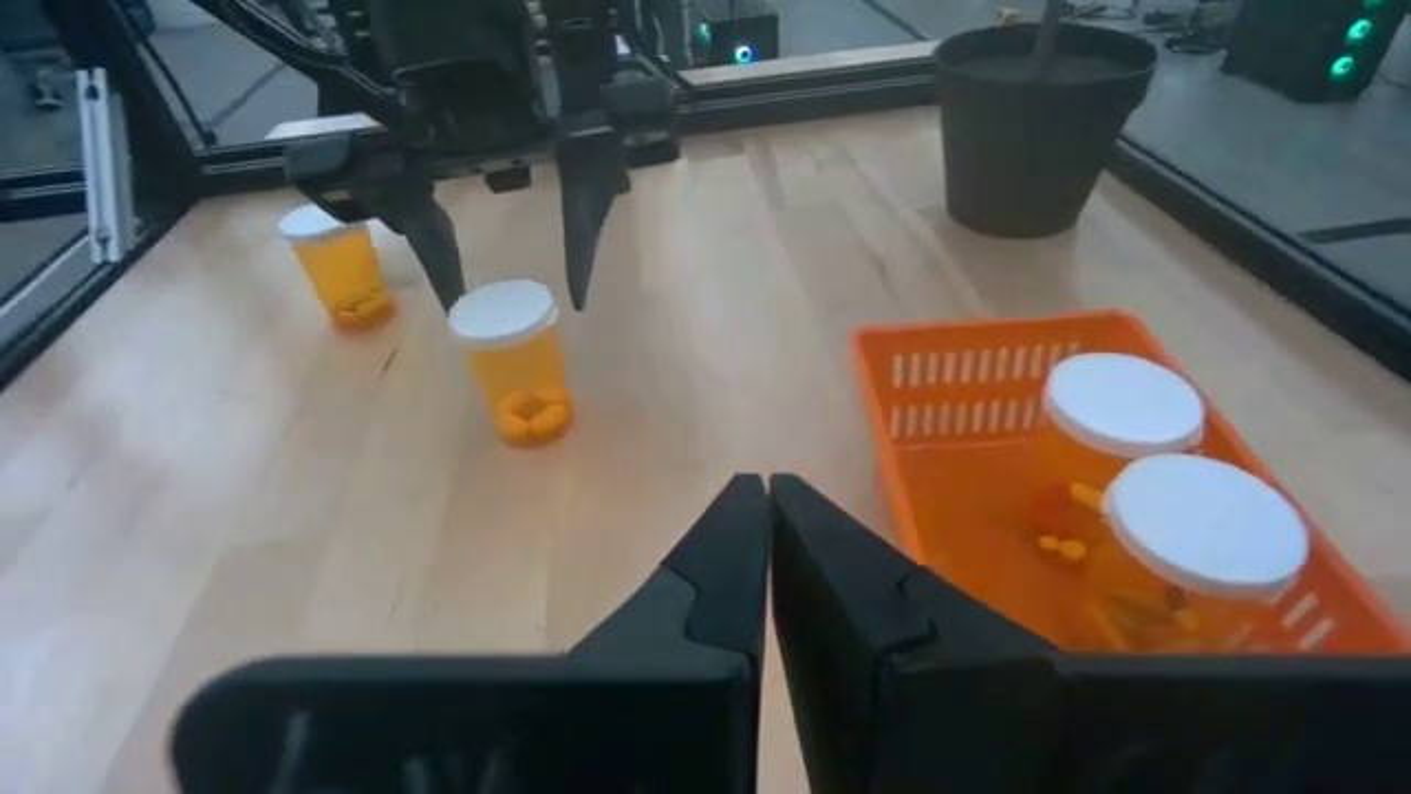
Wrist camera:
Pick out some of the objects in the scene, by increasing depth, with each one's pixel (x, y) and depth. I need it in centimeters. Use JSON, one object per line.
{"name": "orange bottle white lid", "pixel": [1204, 526], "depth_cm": 19.1}
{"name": "orange bottle white lid", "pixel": [1118, 404], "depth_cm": 23.1}
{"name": "orange plastic basket", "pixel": [953, 406], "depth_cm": 30.2}
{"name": "black plant pot", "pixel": [1024, 153], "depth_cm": 40.2}

